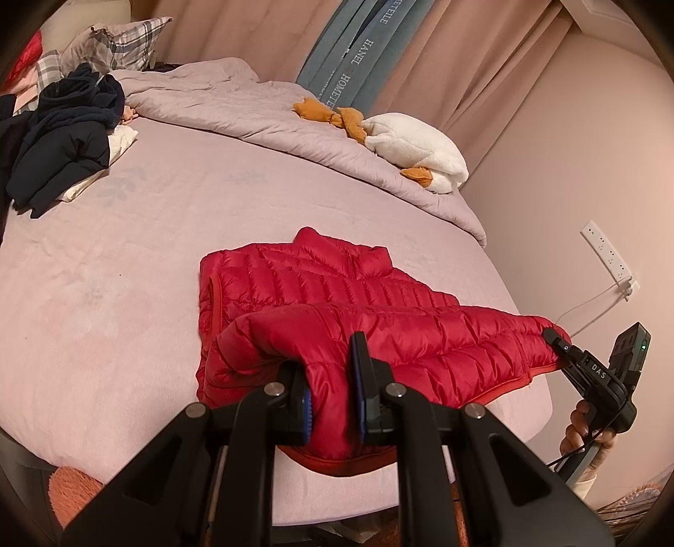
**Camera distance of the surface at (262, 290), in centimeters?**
28.3

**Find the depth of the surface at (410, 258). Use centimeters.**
62.0

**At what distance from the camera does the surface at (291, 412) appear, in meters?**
0.073

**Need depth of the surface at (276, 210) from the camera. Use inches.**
19.9

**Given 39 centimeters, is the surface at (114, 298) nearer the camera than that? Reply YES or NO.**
YES

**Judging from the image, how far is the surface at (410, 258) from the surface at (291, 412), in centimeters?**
58.8

